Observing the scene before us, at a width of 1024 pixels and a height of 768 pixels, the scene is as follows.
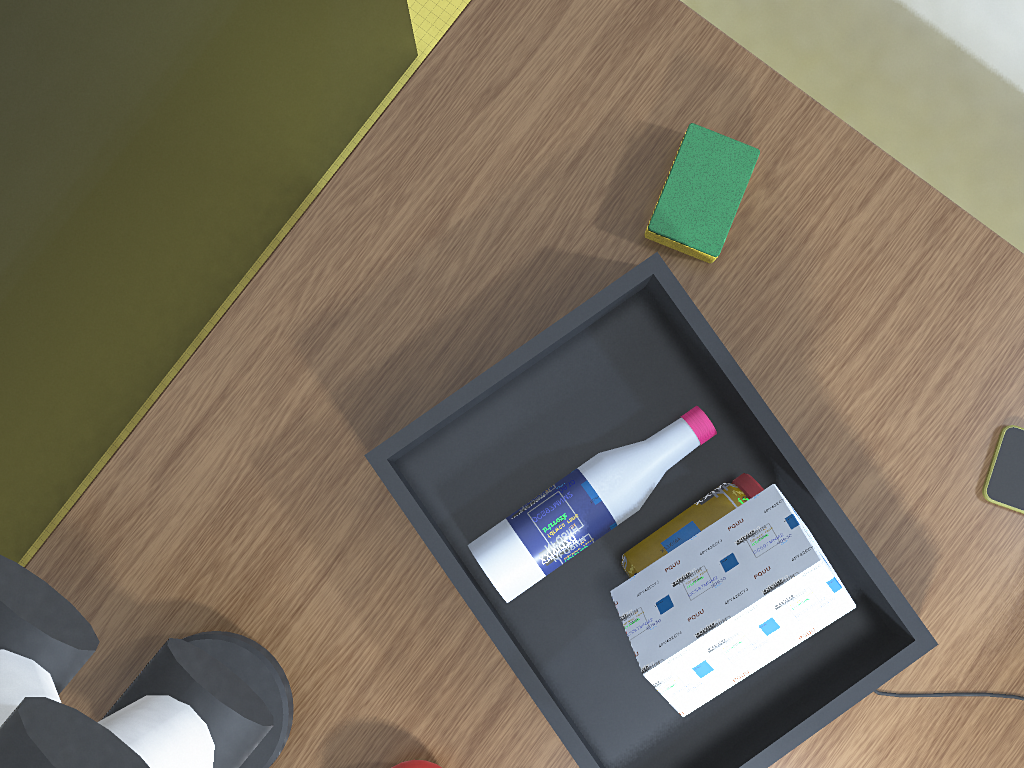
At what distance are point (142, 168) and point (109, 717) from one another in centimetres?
75.9

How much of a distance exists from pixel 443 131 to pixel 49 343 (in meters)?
0.622

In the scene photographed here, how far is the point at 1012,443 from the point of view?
122.6 centimetres

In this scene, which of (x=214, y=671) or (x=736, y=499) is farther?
(x=736, y=499)

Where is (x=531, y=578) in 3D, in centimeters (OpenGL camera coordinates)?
(1.6, -16.4, -117.2)

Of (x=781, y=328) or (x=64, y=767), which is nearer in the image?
(x=64, y=767)

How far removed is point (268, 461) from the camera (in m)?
1.231

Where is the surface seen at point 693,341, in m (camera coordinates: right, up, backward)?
(0.157, 0.037, -1.198)

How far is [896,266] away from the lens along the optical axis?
1247 millimetres

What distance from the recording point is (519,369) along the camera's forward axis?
118.7 cm

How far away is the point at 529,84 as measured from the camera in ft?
4.136

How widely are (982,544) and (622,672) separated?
338 mm

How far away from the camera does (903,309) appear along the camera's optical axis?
1.244 meters

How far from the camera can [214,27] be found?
4.689ft

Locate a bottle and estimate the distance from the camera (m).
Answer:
[583,506], 1.165 m

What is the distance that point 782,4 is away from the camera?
5.115ft

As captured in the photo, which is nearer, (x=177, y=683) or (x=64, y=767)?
(x=64, y=767)

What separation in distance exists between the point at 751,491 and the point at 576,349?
201 mm
